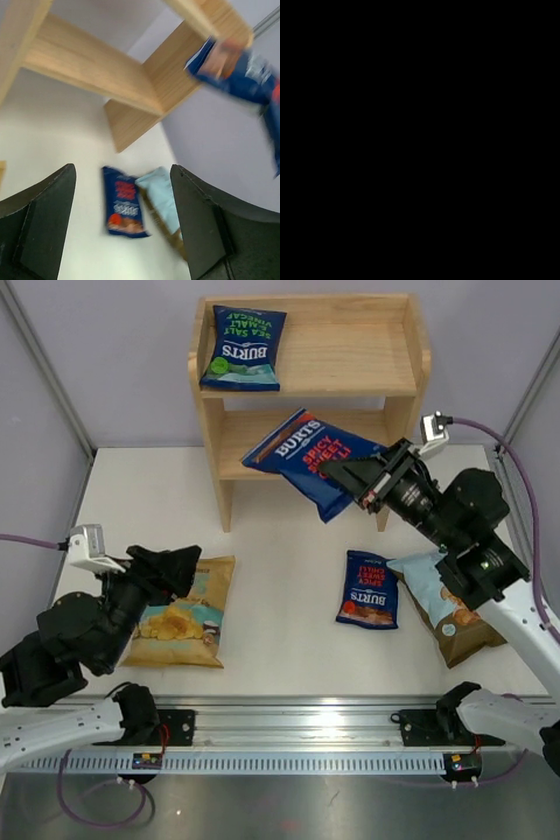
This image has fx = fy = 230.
How much more depth does the held bag at pixel (255, 76) have than the point at (216, 224)? Tell me briefly. That's about 16.9 cm.
Does the point at (182, 126) or the point at (10, 155) sit farther from the camera? Tell me briefly. The point at (182, 126) is farther.
Estimate the true distance between the point at (182, 126) and the held bag at pixel (255, 76). Tell me briefly. It's about 81.0 cm.
How much distance lies between the point at (263, 137) and the shelf at pixel (87, 58), point to point? Tell me briefly. About 65.5 cm apart.
Compute the depth of the shelf at pixel (87, 58) in camera coordinates. Tell me briefly. Around 50.1 cm.
Who's closer to the camera, the point at (234, 29) or the point at (57, 93)? Tell me briefly. The point at (234, 29), by the look of it.
distance from camera to the point at (37, 169)? Tell me briefly. 51.0 cm from the camera.
Give me the depth of the point at (263, 137). Tell me briefly. Maybe 81.4 cm.
